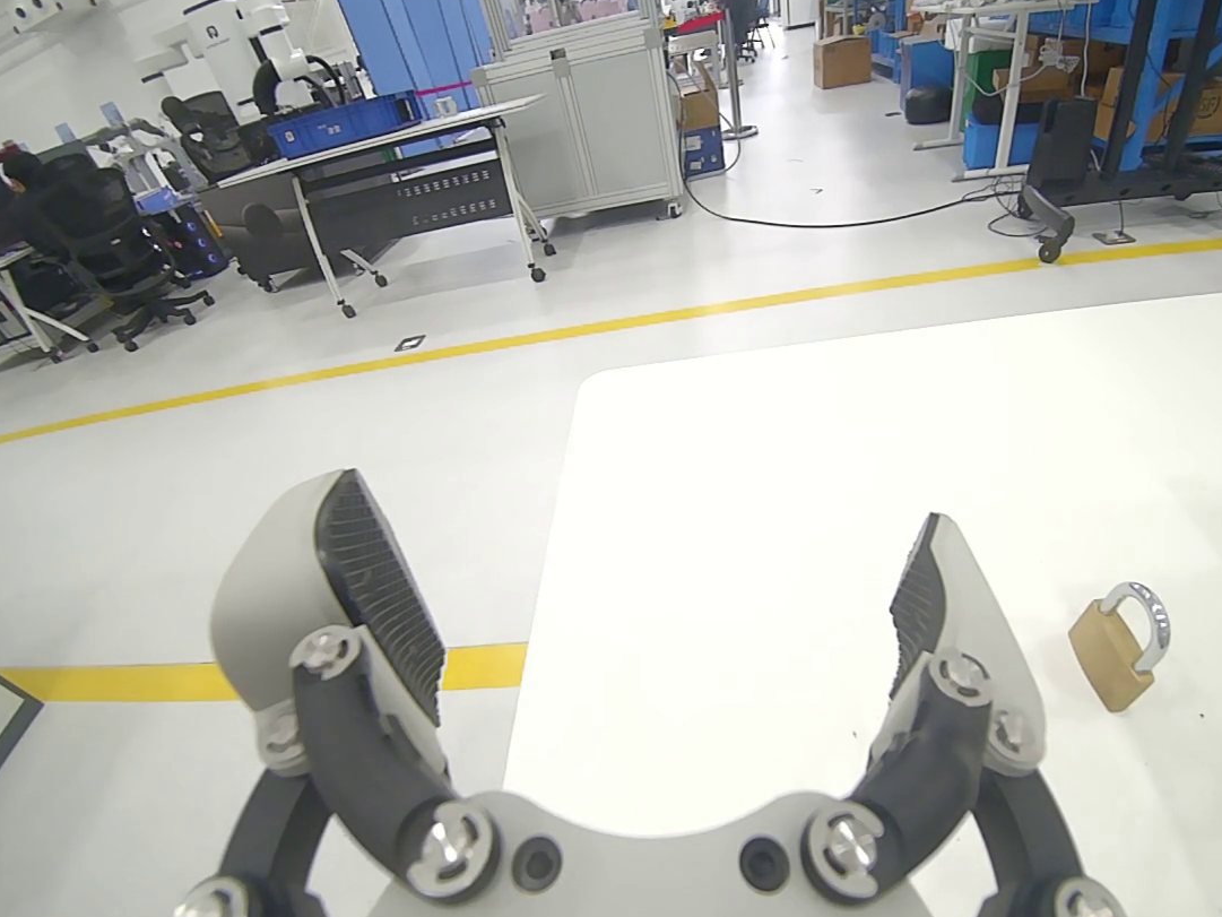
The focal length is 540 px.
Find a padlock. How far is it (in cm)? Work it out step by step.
Position in the image: (1116, 648)
Edges: (1098, 599), (1152, 685)
Size in the image = sqrt((1152 - 1098)^2 + (685 - 599)^2) = 102 px
Physical size: about 4.3 cm
Depth = focal length * physical size / size in the image = 540 * 4.3 / 102 = 22.8 cm
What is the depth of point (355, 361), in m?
2.358
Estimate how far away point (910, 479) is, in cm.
37.7
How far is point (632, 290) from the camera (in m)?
2.422
